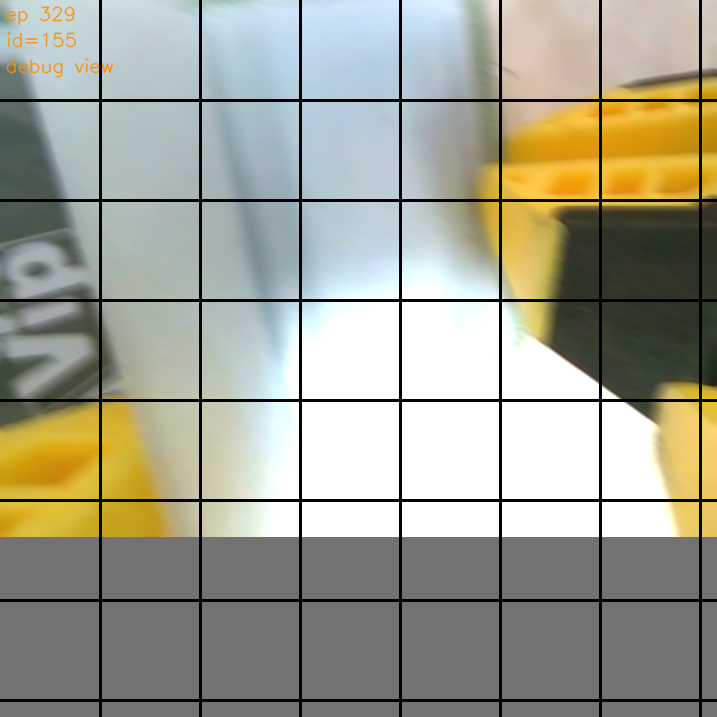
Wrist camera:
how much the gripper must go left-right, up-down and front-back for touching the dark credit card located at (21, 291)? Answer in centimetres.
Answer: 6.9 left, 1.5 up, 1.0 forward
